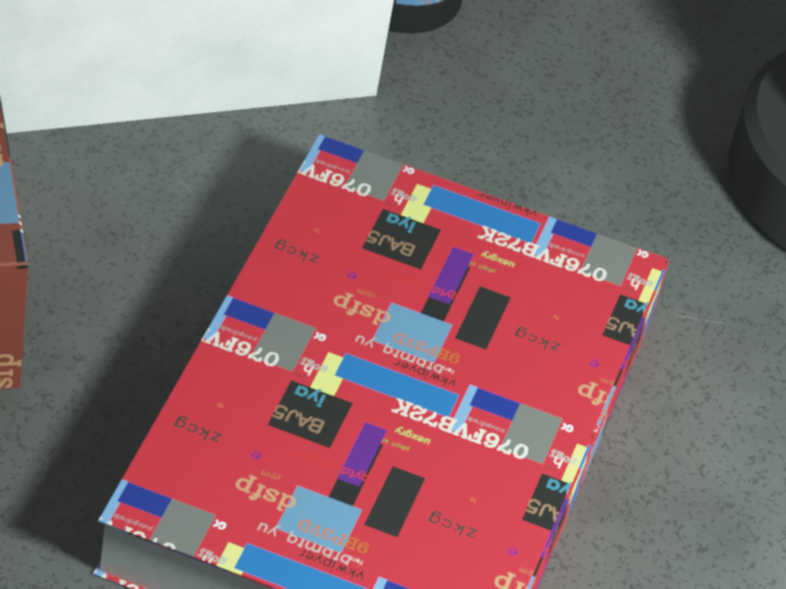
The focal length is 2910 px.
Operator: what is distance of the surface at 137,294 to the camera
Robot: approx. 40.3 in
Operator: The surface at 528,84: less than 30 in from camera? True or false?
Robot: false
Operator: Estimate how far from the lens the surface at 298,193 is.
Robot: approx. 40.4 in
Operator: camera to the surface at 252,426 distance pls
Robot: approx. 37.5 in
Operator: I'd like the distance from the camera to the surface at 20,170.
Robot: approx. 41.5 in
